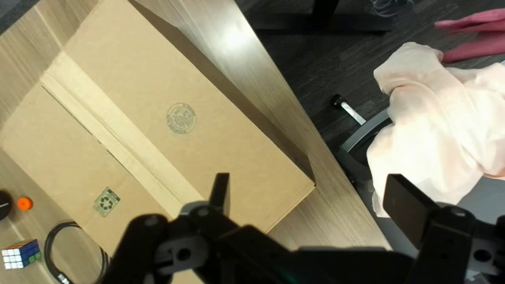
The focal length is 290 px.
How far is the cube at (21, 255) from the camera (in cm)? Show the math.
True size ≈ 6.9 cm
Edges: (18, 243), (24, 267)
Apparent size = sqrt((24 - 18)^2 + (267 - 243)^2) = 25 px
Distance = focal length * true size / apparent size = 290 * 6.9 / 25 = 80.0 cm
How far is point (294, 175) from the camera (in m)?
0.455
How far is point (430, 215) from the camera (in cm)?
12.1
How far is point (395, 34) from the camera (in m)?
1.320
